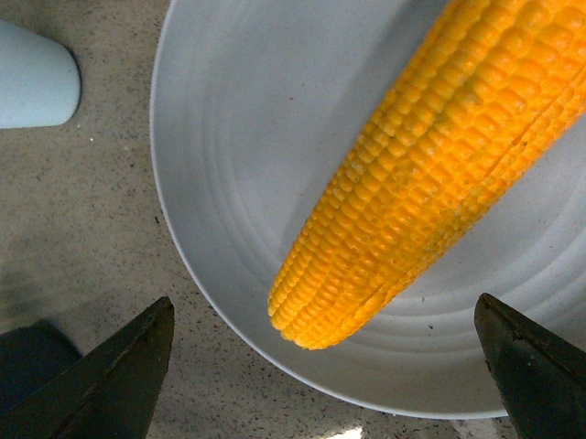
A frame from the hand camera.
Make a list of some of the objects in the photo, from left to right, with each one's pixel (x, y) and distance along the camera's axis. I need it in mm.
- light blue cup: [40, 85]; 225 mm
- white plate: [256, 104]; 178 mm
- yellow corn cob: [493, 84]; 94 mm

